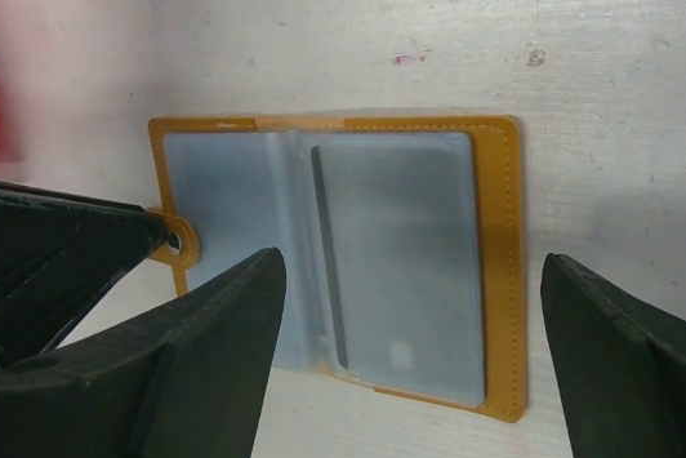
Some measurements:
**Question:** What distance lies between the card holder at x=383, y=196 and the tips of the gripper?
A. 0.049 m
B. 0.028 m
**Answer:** A

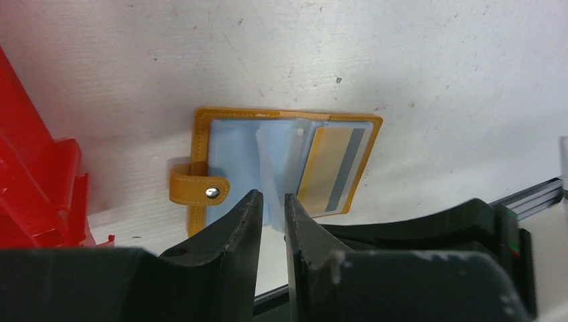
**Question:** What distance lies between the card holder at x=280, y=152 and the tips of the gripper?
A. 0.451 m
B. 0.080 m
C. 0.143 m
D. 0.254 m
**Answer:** B

